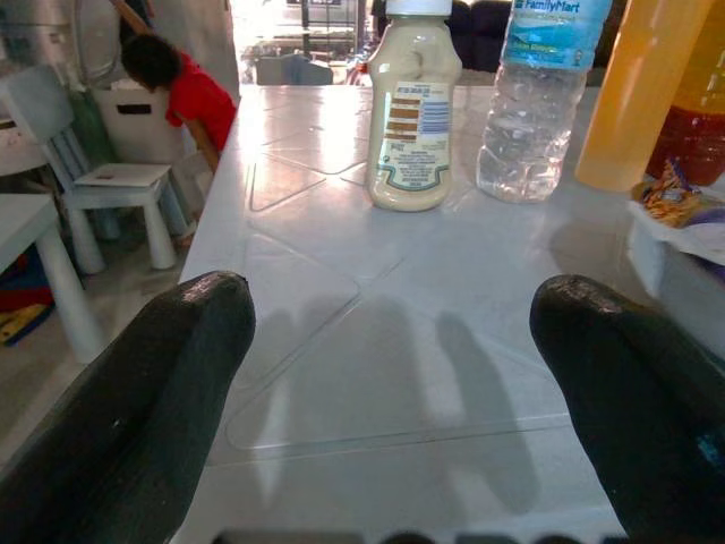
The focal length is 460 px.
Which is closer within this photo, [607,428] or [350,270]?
[607,428]

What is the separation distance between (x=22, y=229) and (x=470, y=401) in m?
0.979

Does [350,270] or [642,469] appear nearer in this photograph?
[642,469]

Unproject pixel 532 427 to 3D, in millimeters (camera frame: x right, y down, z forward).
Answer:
(60, 57, 166)

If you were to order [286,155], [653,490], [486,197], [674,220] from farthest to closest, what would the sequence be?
[286,155] > [486,197] > [674,220] > [653,490]

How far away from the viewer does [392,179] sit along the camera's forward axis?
30.9 cm

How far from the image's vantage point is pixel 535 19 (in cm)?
28.9

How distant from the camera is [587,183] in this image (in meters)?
0.393

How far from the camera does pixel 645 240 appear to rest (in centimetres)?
21.0

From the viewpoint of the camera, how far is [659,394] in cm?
6.3

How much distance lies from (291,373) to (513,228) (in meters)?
0.194

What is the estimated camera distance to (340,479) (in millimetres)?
146

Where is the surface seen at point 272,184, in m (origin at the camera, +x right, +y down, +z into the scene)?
(-0.075, -0.069, 0.364)

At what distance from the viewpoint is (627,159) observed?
367 millimetres

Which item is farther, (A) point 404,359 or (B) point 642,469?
(A) point 404,359

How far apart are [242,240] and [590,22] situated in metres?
0.254

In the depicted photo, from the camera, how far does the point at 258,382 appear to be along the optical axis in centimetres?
17.8

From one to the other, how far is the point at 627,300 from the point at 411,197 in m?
0.241

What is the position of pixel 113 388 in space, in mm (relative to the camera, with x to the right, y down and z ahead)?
(-34, 16, 61)

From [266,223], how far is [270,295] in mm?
86

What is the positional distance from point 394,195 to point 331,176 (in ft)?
0.295

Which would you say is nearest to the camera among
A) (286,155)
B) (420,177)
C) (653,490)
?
(653,490)

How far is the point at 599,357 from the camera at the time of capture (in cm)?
7.8
